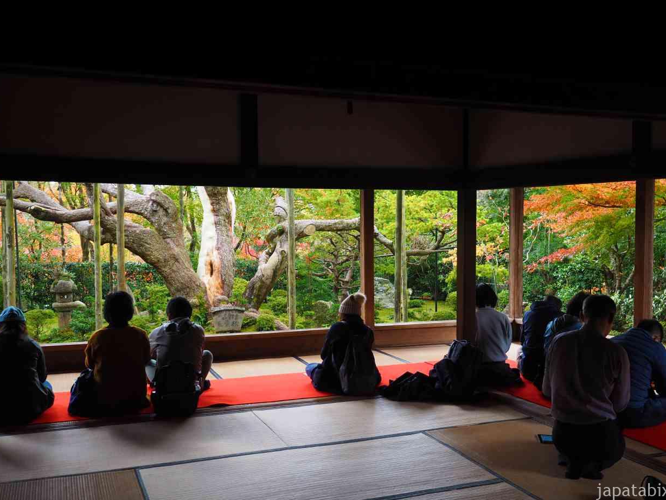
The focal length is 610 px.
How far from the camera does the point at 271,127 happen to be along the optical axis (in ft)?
20.7

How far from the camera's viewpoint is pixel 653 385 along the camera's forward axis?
17.1ft

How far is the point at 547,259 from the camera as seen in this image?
9.82 metres

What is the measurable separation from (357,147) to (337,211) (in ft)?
15.6

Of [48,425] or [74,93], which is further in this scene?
[74,93]

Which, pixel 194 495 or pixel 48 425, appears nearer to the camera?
pixel 194 495

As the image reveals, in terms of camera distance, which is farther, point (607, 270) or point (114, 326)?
point (607, 270)

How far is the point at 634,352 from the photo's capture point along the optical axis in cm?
411

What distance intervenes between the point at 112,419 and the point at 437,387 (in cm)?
270

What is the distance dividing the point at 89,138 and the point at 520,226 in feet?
17.8

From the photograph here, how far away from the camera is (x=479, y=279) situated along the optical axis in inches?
445

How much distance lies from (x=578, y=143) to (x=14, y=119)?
5.21 m

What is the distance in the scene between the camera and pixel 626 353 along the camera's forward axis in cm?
339

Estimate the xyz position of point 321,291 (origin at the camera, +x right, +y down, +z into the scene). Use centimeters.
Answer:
(-22, 80, 1173)

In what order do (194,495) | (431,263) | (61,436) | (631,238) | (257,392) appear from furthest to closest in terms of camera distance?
(431,263) > (631,238) > (257,392) > (61,436) > (194,495)

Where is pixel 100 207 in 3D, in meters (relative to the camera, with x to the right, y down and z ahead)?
(-3.61, -0.66, 9.46)

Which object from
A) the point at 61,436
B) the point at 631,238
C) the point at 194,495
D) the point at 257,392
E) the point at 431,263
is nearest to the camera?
the point at 194,495

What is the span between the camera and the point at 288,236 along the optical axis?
33.3 ft

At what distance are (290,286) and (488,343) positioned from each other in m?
4.72

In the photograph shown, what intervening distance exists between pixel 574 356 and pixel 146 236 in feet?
28.4

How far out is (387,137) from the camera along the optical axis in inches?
268

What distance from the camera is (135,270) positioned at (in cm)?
1107

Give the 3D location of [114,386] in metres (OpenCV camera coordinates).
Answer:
(-1.72, 1.07, 4.81)
